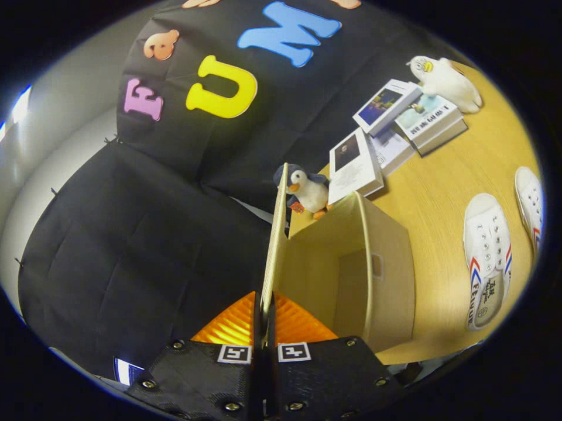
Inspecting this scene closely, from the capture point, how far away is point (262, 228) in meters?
1.202

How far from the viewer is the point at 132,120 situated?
75.2 cm

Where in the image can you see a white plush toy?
(445,82)

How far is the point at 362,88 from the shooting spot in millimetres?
554

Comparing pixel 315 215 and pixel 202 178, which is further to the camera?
pixel 202 178

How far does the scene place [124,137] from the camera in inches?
33.62

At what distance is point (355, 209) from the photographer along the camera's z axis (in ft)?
1.057

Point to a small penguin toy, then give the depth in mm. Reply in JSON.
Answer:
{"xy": [306, 190], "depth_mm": 609}

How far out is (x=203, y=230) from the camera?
3.187 feet

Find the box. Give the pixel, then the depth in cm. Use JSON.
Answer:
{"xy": [381, 275], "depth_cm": 20.6}

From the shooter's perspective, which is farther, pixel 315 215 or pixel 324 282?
pixel 315 215

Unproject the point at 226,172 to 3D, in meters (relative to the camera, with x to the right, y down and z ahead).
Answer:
(-0.310, -0.258, 1.063)

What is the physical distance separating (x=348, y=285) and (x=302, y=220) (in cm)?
43.8

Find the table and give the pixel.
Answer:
(439, 193)

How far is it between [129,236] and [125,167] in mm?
523

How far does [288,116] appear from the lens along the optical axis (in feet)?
2.410

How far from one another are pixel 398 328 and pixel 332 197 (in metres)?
0.422

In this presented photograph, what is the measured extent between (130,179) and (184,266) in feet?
2.172

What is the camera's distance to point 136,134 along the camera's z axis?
843mm

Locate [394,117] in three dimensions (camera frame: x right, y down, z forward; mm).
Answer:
(305, -281, 384)

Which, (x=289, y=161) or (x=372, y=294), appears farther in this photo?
(x=289, y=161)
